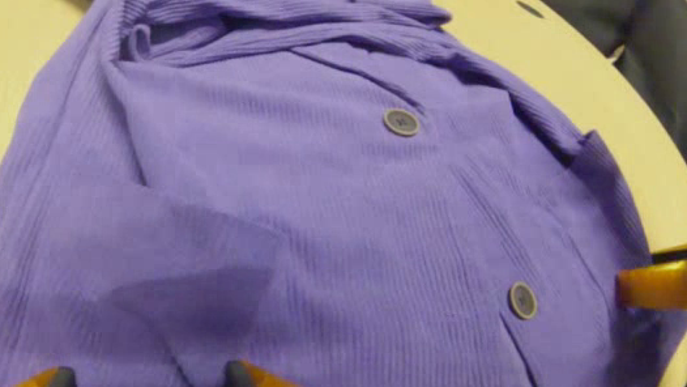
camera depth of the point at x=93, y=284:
13.9 centimetres
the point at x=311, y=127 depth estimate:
23.5 centimetres
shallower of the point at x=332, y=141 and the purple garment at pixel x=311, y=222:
the purple garment at pixel x=311, y=222
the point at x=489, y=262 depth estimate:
21.9 centimetres
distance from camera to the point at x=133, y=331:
13.6 centimetres
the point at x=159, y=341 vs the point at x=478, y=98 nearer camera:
the point at x=159, y=341
